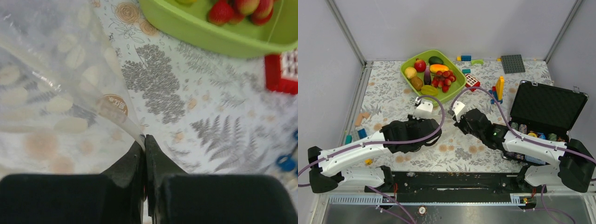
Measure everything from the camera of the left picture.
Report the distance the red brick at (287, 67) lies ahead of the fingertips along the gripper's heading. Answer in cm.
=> Approximately 20.0 cm
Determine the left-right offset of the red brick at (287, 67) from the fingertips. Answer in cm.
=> Right: 24.1 cm
